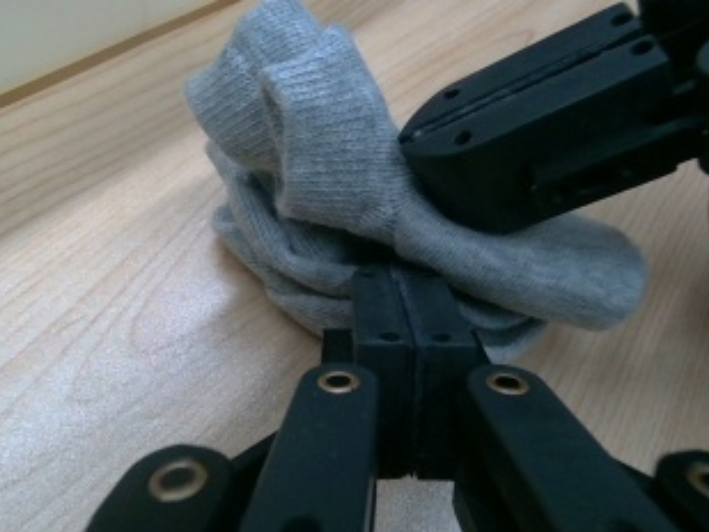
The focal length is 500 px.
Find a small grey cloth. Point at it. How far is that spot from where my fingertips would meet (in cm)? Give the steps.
Where the fingertips would meet: pixel (387, 308), depth ~ 11.4 cm
Small grey cloth: pixel (287, 106), depth ~ 7.6 cm
Ahead = object depth - fingertip depth = 7.6 - 11.4 = -3.8 cm
Right of the fingertips ~ -1.8 cm
Down from the fingertips ~ -3.3 cm
Total distance = sqrt(ahead**2 + right**2 + down**2) = sqrt((-3.8)**2 + (-1.8)**2 + (-3.3)**2) = 5.3 cm
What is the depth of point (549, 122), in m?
0.072
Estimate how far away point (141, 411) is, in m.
0.102
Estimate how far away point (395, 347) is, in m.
0.064
